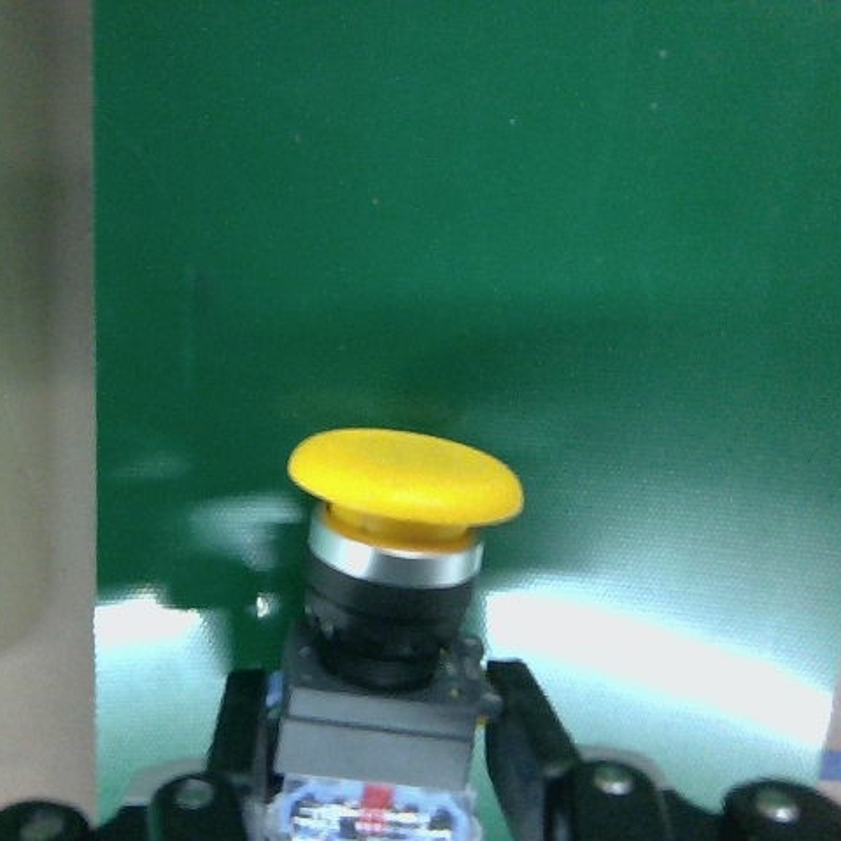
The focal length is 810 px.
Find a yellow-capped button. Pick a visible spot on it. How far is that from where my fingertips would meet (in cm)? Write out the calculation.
Where the fingertips would meet: pixel (375, 714), depth ≈ 16.0 cm
Yellow-capped button: pixel (400, 486), depth ≈ 13.3 cm
Forward = object depth - fingertip depth = 13.3 - 16.0 = -2.7 cm
Right of the fingertips ≈ 0.2 cm
Down from the fingertips ≈ -4.7 cm
Distance = sqrt(forward^2 + right^2 + down^2) = sqrt((-2.7)^2 + 0.2^2 + (-4.7)^2) = 5.4 cm
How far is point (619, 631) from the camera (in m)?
0.164
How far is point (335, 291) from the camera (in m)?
0.153
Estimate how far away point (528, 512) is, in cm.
16.0
